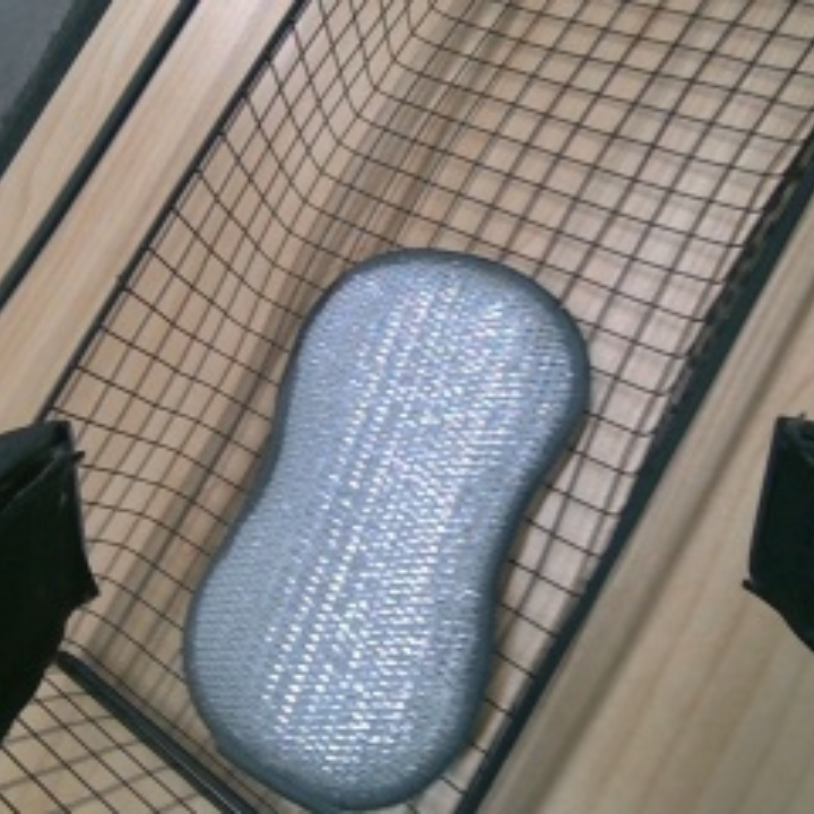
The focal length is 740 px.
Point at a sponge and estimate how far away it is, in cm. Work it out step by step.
Position in the image: (388, 510)
Edges: (260, 478), (500, 573)
Span in the image = √((500 - 260)² + (573 - 478)²) = 258 px
Actual span ≈ 8.0 cm
Distance = focal length · actual span / span in the image = 740 · 8.0 / 258 = 22.9 cm
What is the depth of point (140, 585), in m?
0.268
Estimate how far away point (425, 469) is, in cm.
22.2
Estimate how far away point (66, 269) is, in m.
0.319
